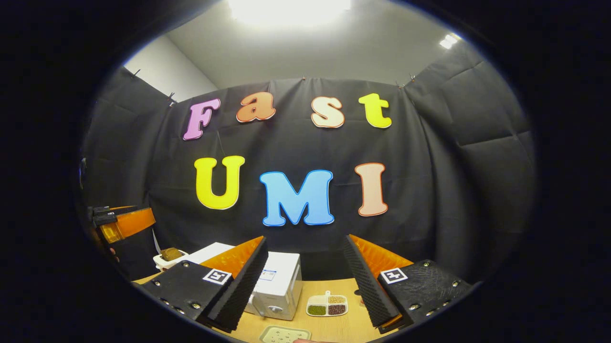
Input: What is the range offset of the spot at (340, 64) behind the spot at (283, 245)?
A: 76.5 cm
B: 150.5 cm
Output: A: 76.5 cm
Input: Which of the microwave at (281, 283) and the spot at (356, 65) is the camera farther from?
A: the microwave at (281, 283)
B: the spot at (356, 65)
Output: B: the spot at (356, 65)
Input: Tell me which of the spot at (257, 101) and the spot at (380, 228) is more distant from the lens.
A: the spot at (257, 101)
B: the spot at (380, 228)
Output: A: the spot at (257, 101)
Input: Please report the distance between the lens and the spot at (292, 163).
A: 69.2 cm
B: 37.3 cm
Output: A: 69.2 cm
